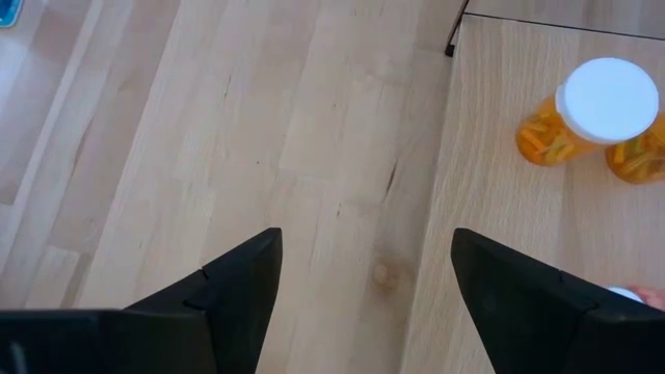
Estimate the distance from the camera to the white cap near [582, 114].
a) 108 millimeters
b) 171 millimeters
b
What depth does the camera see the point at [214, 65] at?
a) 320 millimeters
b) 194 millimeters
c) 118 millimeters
a
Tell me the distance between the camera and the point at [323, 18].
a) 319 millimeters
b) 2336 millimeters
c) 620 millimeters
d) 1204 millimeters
a
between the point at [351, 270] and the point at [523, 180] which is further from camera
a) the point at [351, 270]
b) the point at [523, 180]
a
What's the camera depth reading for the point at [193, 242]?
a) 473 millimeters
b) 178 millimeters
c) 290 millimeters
c
